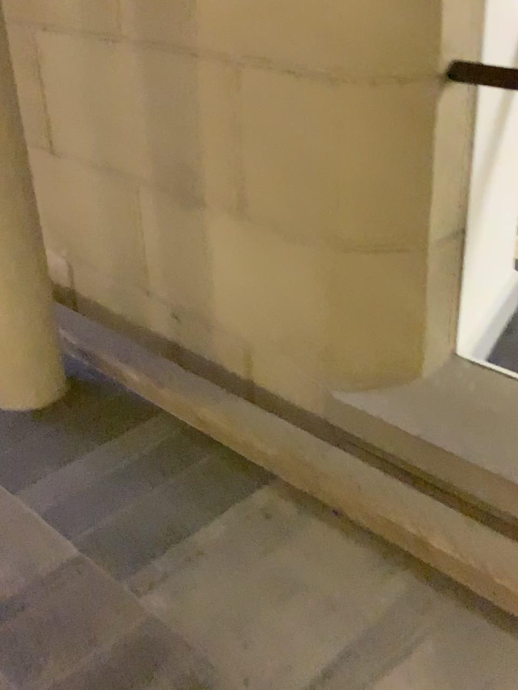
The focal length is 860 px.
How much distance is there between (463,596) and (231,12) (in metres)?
1.47

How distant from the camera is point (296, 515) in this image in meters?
2.07

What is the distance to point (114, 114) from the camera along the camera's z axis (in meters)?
2.64

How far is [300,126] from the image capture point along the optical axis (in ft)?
6.89

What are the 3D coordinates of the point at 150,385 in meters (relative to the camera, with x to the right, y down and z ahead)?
(-0.31, 0.12, 2.50)

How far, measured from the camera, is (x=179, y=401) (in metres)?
2.43

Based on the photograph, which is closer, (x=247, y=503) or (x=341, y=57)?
(x=341, y=57)

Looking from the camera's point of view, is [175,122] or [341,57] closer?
[341,57]

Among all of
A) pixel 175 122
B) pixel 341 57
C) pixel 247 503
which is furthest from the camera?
pixel 175 122

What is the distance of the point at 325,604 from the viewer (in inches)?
71.2

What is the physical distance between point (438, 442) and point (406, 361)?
0.28 metres

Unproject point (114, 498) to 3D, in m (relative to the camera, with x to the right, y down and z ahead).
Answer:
(-0.36, 0.38, 2.15)

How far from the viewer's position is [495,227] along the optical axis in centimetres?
234

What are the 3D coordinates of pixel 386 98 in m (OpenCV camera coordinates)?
(0.29, -0.57, 1.96)

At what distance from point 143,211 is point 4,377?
26.4 inches

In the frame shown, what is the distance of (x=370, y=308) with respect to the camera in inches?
88.0

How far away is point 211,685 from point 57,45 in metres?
2.02

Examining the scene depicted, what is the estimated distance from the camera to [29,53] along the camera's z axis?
2.93 meters

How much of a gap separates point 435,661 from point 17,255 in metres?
1.47

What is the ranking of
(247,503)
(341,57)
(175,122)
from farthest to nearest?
(175,122) → (247,503) → (341,57)

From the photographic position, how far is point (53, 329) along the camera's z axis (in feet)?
9.07

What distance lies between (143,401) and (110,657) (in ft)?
3.00
